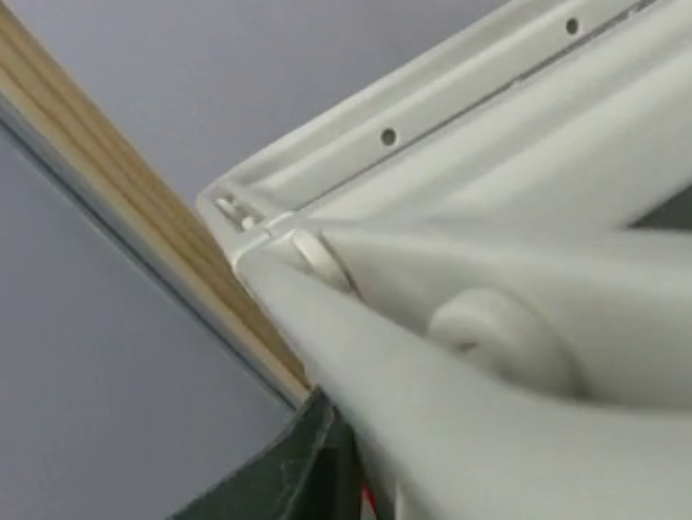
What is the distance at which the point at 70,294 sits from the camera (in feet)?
2.580

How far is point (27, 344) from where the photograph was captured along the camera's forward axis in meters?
0.751

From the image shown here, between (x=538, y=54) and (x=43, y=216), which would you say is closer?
(x=538, y=54)

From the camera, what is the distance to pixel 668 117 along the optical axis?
130mm

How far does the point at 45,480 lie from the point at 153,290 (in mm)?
197

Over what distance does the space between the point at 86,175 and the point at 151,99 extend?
313mm

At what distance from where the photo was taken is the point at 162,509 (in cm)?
83.8

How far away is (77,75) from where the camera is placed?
0.706 meters

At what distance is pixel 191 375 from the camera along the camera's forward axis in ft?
2.895

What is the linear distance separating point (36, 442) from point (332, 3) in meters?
0.438

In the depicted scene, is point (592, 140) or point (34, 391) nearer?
point (592, 140)

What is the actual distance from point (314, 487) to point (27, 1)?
0.650 metres

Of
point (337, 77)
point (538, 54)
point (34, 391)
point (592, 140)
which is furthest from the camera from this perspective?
point (34, 391)

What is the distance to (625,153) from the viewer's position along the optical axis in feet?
0.430

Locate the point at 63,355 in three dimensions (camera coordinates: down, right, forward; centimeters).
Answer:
(8.1, -23.8, 77.5)

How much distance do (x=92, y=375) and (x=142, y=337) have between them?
62mm

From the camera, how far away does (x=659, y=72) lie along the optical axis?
131mm

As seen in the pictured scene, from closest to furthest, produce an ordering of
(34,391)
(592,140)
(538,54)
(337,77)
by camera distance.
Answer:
(592,140) < (538,54) < (337,77) < (34,391)

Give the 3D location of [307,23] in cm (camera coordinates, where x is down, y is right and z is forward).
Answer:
(-15.6, -2.4, 58.3)

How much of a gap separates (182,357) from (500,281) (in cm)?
79.9

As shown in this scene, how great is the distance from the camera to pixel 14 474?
729mm

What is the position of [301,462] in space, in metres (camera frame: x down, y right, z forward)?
(0.023, -0.005, 0.101)

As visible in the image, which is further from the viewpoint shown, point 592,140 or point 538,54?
point 538,54
